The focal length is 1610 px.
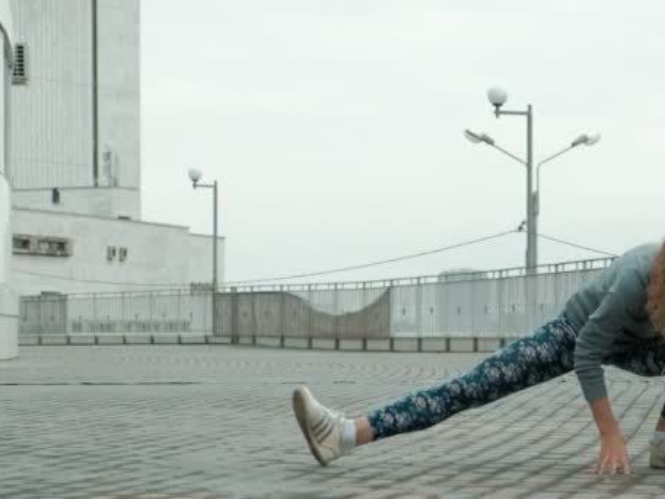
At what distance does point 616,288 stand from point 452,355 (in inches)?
1001

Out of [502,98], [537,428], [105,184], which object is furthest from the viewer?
[105,184]

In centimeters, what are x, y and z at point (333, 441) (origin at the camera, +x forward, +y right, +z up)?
(668, 0, -79)

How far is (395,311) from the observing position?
37883 millimetres

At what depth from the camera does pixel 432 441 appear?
828 centimetres

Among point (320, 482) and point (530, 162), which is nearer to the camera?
point (320, 482)

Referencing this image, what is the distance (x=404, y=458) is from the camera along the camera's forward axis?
733cm

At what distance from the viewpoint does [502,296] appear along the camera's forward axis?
35115 mm

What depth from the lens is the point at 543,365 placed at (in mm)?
6499

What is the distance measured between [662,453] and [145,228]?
66.6m

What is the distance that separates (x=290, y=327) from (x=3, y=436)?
33328mm

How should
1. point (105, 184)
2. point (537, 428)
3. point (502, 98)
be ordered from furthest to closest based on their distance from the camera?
point (105, 184)
point (502, 98)
point (537, 428)

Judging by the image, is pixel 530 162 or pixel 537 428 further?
pixel 530 162

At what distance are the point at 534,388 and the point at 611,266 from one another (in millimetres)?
7461

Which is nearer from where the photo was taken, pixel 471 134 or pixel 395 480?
pixel 395 480

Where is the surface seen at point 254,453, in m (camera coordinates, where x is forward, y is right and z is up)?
(7.78, -0.38, -0.98)

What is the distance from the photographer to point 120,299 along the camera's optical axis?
55985mm

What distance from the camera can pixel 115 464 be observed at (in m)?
7.21

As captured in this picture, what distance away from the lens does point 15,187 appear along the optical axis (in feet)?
233

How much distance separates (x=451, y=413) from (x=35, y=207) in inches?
2522

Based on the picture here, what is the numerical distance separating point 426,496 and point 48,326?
5156cm

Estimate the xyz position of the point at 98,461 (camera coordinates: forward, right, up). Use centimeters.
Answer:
(736, -106, -96)

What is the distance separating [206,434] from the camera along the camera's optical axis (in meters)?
9.05
